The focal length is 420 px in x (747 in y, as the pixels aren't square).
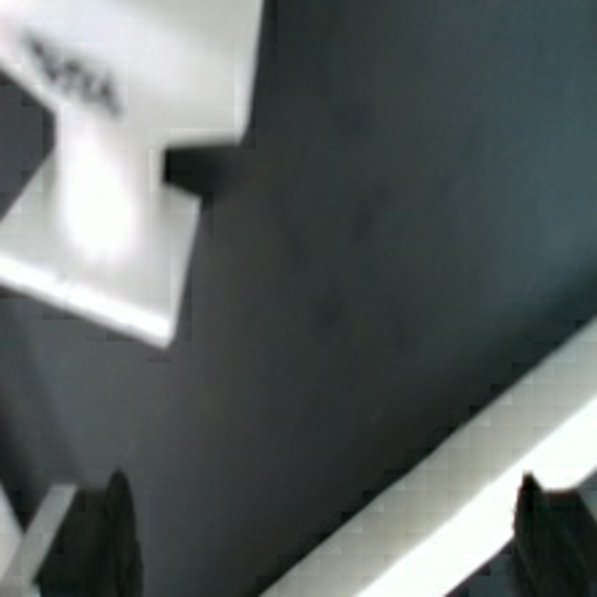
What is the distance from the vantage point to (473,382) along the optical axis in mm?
214

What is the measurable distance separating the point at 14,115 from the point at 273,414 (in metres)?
0.132

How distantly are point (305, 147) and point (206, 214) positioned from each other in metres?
0.047

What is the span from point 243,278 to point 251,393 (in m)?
0.032

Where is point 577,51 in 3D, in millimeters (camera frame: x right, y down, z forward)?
(125, -62, 191)

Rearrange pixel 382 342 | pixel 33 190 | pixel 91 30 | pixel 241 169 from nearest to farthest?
pixel 91 30
pixel 33 190
pixel 241 169
pixel 382 342

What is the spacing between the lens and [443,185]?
0.642 ft

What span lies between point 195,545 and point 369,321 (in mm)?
107

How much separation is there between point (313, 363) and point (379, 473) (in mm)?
49

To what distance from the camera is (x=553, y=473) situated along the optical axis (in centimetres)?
19.1

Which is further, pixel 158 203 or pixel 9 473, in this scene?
pixel 9 473

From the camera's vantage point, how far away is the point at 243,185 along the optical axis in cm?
18.7

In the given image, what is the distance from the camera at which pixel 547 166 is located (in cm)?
19.9

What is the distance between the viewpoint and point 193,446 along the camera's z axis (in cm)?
20.4

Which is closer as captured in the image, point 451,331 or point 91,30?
point 91,30

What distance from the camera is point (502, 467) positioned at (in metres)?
0.191

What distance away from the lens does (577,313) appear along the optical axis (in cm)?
21.4

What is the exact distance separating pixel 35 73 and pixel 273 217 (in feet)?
0.317

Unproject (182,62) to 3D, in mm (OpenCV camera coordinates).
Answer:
(-28, -30, 98)

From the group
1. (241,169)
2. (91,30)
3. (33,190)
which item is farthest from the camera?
(241,169)

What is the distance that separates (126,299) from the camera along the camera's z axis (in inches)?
5.34

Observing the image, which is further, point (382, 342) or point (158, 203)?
point (382, 342)

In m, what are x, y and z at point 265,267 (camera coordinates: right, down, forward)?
(-0.017, -0.007, 0.194)
